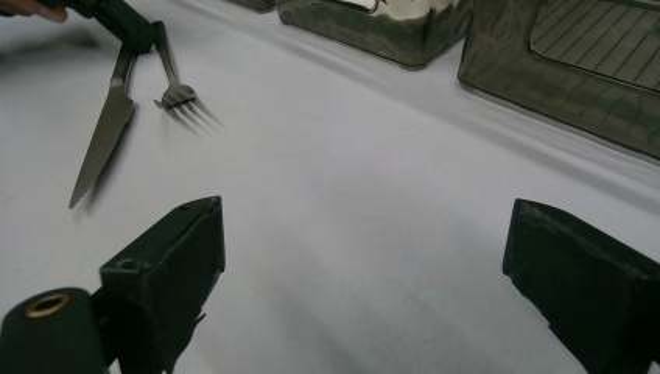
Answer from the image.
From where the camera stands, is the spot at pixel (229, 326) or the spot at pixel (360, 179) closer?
the spot at pixel (229, 326)

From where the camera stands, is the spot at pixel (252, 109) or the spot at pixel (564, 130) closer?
the spot at pixel (564, 130)

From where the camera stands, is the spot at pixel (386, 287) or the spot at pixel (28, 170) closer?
the spot at pixel (386, 287)

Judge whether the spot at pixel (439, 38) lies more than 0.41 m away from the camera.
no

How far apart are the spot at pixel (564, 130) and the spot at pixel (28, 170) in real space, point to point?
0.310 m

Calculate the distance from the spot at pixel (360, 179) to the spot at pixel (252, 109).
0.094 m

